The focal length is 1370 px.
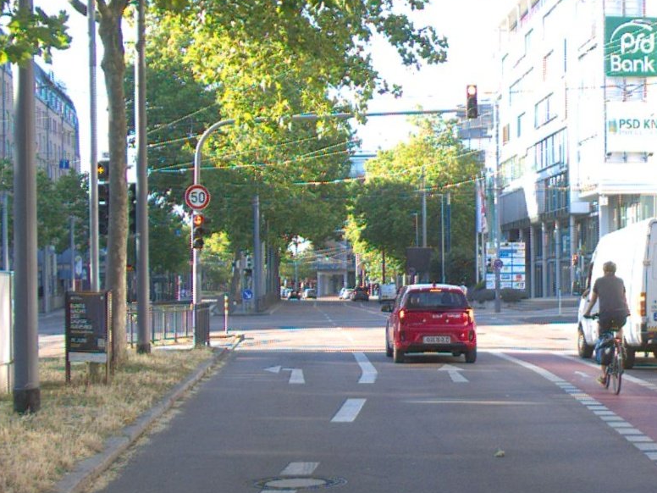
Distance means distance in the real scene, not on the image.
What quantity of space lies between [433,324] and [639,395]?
27.4ft

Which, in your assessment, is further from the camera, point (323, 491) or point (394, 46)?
point (394, 46)

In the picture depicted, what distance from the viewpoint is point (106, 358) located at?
18.7m

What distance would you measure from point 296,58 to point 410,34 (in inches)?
167

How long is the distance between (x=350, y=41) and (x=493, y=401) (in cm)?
848

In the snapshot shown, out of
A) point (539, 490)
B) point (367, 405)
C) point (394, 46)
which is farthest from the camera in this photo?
point (394, 46)

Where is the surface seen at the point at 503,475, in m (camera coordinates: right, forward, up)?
(1.37, 10.65, -1.72)

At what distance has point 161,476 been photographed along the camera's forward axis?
1098cm

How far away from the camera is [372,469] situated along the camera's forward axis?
11207 mm

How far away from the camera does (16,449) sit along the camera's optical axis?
11.0 m

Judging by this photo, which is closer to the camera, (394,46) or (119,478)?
(119,478)

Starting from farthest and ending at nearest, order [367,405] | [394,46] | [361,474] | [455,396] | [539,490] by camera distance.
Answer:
1. [394,46]
2. [455,396]
3. [367,405]
4. [361,474]
5. [539,490]

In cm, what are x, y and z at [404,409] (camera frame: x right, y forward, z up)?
(91, 1652, -187)

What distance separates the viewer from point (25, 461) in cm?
1056

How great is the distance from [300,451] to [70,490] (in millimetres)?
3071

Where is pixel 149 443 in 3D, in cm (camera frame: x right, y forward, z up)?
(-168, 1331, -178)

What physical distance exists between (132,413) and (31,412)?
3.28 feet

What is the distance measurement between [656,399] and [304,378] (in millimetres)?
6333

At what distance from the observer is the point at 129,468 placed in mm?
11544

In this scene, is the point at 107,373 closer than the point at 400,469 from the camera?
No

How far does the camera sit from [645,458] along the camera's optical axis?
37.6 feet

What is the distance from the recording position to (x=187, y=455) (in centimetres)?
1229

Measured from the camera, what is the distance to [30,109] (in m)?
14.8
